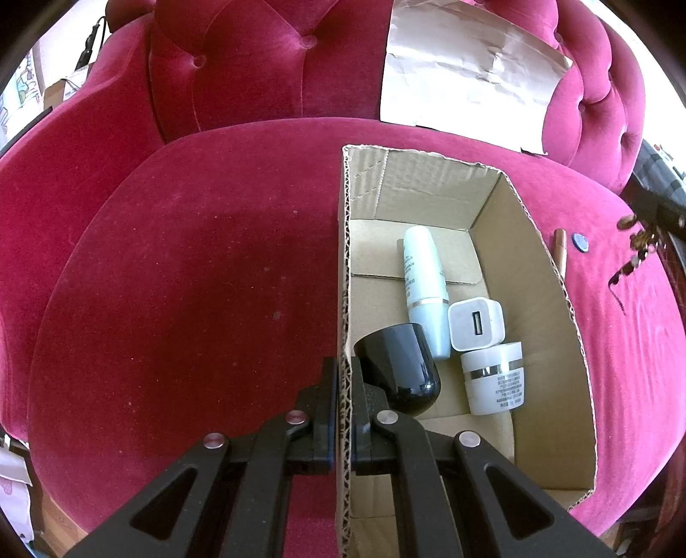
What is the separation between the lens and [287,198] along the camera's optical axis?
8.82 inches

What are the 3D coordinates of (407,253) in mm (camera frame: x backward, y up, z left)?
(-167, 28, -45)

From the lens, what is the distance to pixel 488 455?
57 millimetres

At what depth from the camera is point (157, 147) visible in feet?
1.141

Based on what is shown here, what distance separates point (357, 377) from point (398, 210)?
14.3 centimetres

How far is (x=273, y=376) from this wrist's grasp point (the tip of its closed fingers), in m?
0.042

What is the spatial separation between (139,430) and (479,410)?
210 millimetres

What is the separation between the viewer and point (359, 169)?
16.2cm

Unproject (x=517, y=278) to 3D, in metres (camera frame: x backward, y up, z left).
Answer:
(-0.143, 0.012, -0.116)

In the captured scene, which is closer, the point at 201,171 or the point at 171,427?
the point at 171,427

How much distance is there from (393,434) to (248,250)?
168mm

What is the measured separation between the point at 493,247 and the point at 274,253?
0.538 feet

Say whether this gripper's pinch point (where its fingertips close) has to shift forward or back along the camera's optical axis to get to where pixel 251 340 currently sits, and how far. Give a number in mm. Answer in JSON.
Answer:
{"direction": "forward", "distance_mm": 25}

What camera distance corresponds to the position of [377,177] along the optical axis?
0.169m

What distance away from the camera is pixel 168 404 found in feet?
0.430

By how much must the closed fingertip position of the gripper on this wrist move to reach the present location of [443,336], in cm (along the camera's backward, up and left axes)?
(-0.9, 1.3, -5.9)

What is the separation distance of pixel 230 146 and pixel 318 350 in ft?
0.983

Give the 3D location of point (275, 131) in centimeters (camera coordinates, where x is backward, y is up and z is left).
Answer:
(-30.8, 23.0, 8.7)

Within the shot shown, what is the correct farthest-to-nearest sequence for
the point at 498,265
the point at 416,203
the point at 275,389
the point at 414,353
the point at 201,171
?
the point at 201,171 > the point at 416,203 > the point at 498,265 > the point at 275,389 > the point at 414,353

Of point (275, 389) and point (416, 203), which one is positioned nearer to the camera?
point (275, 389)

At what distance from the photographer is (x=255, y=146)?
28.4 centimetres

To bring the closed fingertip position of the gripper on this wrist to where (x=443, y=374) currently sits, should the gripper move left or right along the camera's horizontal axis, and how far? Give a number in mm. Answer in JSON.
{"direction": "right", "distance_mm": 63}

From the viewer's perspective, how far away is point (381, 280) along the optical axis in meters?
0.178

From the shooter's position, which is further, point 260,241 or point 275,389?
point 260,241

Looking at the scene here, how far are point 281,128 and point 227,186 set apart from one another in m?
0.148

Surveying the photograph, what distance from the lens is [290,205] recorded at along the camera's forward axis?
0.719 ft

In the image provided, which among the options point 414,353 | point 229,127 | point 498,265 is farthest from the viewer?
point 229,127
